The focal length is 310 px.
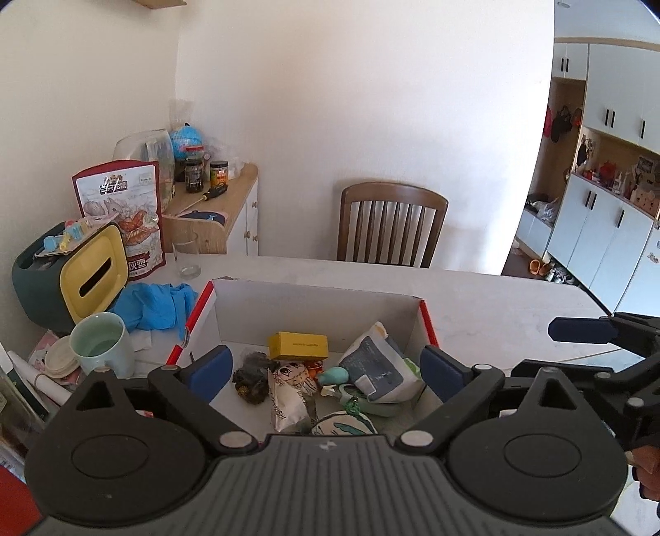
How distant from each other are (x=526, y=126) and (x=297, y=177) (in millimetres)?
1098

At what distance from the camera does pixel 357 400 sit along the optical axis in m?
0.32

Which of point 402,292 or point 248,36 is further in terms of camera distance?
point 248,36

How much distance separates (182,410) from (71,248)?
419 millimetres

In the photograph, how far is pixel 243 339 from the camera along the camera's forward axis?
1.415ft

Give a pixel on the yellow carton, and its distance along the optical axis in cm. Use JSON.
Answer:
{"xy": [298, 345], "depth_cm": 37.7}

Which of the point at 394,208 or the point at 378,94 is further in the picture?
the point at 394,208

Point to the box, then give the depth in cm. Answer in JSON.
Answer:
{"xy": [314, 295], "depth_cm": 39.3}

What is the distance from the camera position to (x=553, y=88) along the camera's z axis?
2.07m

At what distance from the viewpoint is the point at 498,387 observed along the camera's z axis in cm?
7.9

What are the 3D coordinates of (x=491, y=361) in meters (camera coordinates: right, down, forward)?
(0.273, 0.143, 0.445)

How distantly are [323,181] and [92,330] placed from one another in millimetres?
1041

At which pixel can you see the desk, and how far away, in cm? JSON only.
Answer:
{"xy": [495, 301], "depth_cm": 59.5}

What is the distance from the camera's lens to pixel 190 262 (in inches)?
21.84

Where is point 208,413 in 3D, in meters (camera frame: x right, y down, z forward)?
(-0.030, 0.035, 0.069)

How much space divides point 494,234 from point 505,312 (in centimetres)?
101.4

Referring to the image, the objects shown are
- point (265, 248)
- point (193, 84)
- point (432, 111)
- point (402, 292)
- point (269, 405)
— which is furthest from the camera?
point (265, 248)

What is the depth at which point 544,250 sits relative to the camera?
7.919 feet

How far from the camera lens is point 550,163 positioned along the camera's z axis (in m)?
2.49

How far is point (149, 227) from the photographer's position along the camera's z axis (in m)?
0.52
